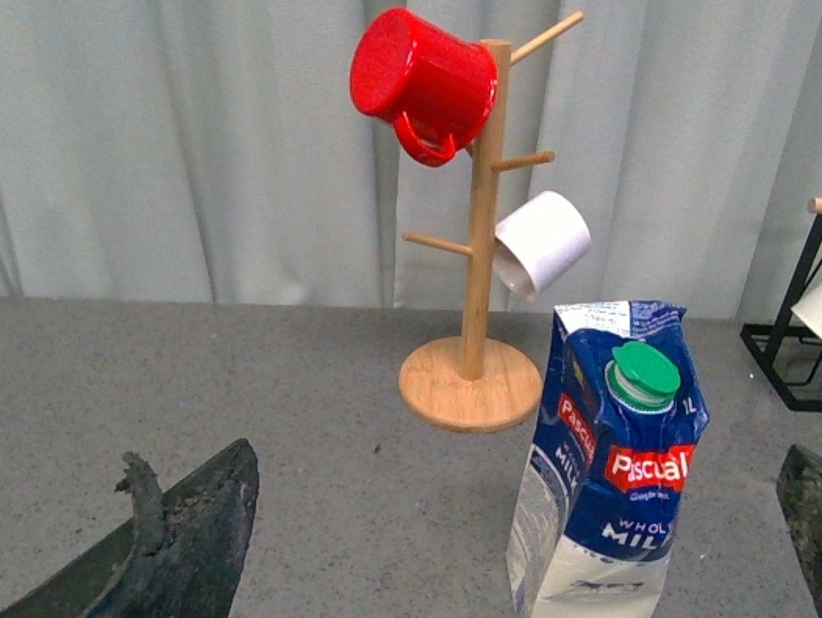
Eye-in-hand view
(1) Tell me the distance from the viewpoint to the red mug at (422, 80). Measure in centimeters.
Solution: 37.1 centimeters
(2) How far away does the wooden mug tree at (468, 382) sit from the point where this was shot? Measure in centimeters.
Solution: 56.2 centimeters
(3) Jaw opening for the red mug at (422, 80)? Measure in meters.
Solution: 0.093 meters
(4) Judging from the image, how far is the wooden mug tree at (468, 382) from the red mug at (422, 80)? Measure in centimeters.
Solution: 27.1 centimeters
